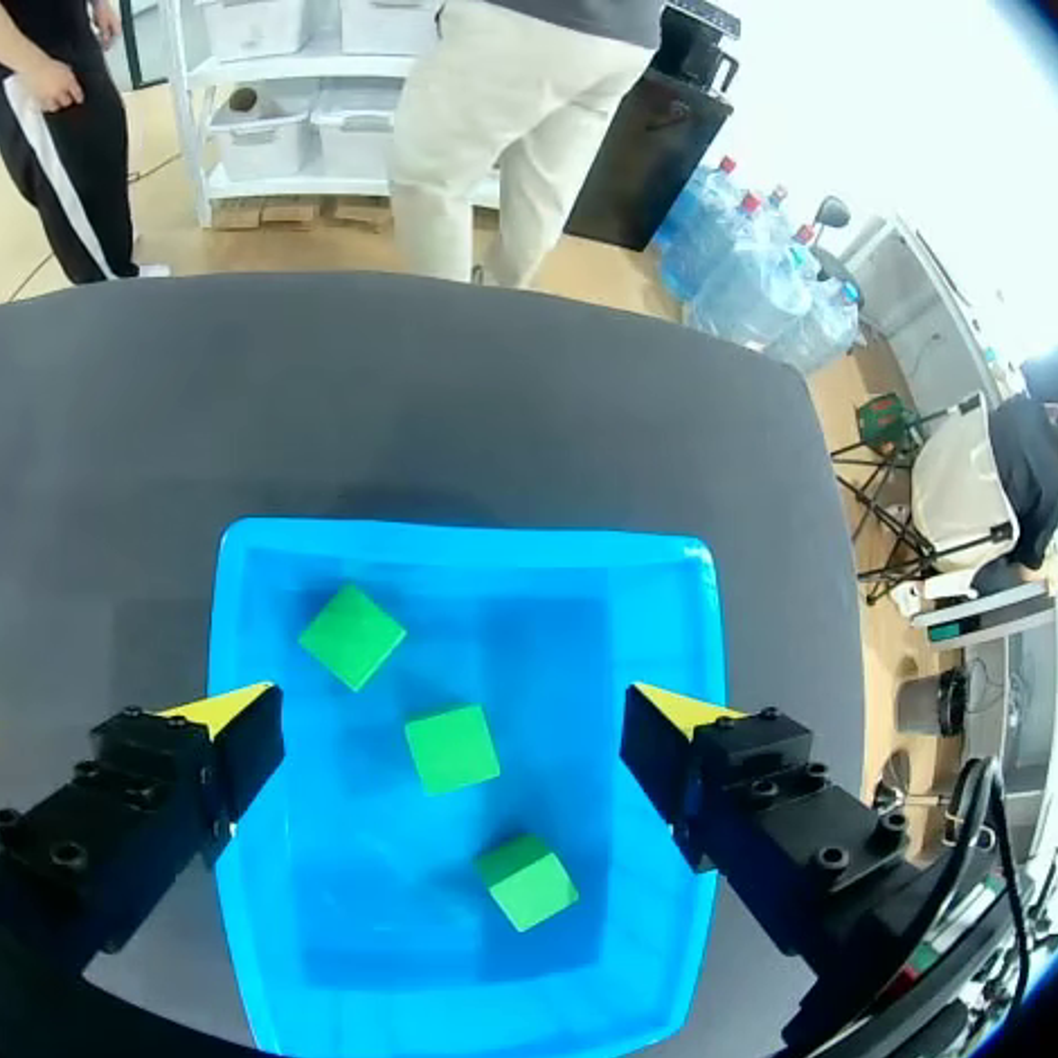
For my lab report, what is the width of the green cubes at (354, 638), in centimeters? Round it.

3

